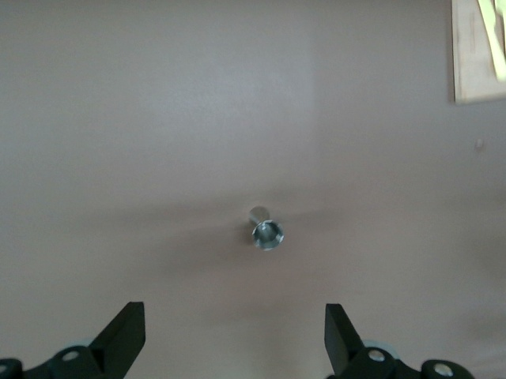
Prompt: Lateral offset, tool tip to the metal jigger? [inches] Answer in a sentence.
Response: With respect to the gripper tips, the lateral displacement of the metal jigger is 1.2 inches right.

